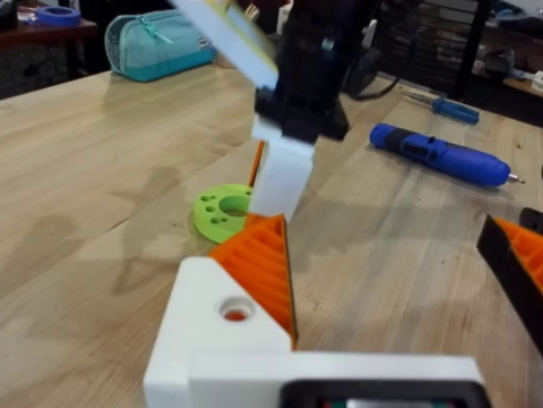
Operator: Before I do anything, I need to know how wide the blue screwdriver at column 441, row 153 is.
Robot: Approximately 43 mm.
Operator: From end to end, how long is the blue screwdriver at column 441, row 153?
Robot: It's 212 mm long.
